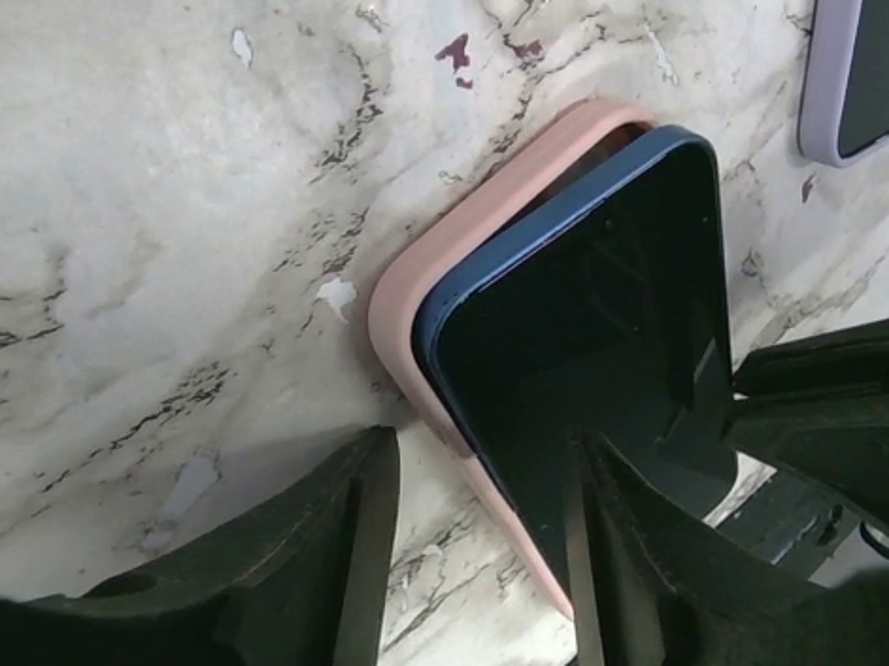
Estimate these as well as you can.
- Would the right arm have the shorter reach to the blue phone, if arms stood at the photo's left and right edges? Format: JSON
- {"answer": "yes"}
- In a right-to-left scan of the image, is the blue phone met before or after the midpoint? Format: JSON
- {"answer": "before"}
